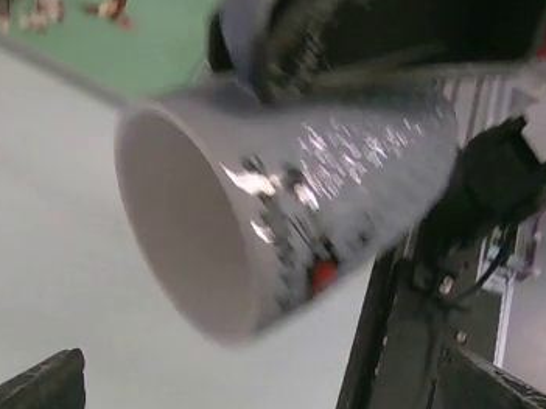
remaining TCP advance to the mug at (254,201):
1.8cm.
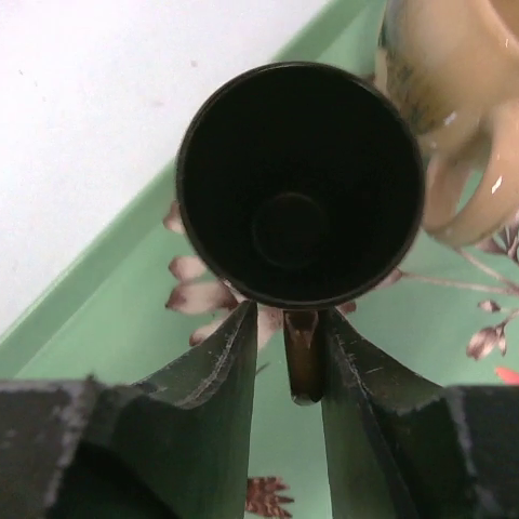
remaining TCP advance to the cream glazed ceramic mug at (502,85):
4.5cm.
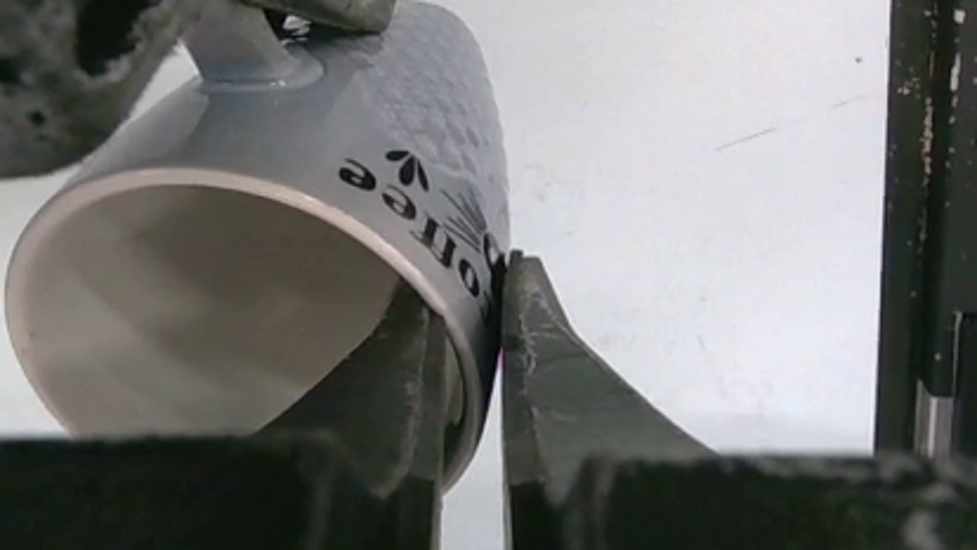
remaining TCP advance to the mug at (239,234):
1.6cm.
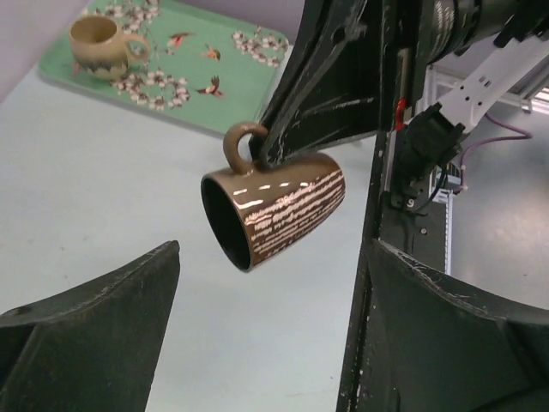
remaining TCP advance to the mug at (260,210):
3.9cm.
